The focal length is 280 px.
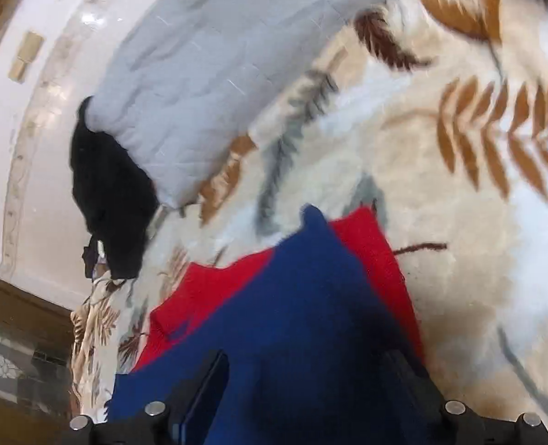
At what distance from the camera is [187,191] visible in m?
0.41

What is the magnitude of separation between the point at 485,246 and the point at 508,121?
0.309 feet

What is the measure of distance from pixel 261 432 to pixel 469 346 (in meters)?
0.12

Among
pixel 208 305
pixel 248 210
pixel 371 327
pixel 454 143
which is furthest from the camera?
pixel 248 210

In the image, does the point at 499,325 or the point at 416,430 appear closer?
the point at 416,430

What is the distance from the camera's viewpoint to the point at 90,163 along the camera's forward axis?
636 mm

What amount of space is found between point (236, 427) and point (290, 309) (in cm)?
8.0

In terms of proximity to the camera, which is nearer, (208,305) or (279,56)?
(208,305)

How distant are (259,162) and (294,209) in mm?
109

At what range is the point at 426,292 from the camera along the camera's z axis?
12.5 cm

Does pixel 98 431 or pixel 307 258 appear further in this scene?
pixel 307 258

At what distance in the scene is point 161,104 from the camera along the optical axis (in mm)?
384

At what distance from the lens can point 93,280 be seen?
77.3cm

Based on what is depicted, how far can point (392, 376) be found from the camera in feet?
0.27

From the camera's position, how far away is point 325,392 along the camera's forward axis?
0.12 metres

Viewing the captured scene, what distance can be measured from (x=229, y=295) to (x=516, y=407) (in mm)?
206

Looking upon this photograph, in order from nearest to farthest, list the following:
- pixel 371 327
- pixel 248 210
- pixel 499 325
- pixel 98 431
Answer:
1. pixel 98 431
2. pixel 499 325
3. pixel 371 327
4. pixel 248 210

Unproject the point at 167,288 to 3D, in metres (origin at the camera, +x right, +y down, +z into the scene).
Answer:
(-0.153, 0.088, 0.377)

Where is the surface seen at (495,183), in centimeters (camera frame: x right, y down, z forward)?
(12.0, -2.8, 12.1)

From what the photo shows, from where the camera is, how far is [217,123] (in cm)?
36.2

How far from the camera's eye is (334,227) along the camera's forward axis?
0.17 meters

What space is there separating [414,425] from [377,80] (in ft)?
0.94

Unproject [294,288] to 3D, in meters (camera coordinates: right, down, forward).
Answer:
(0.012, 0.040, 0.168)
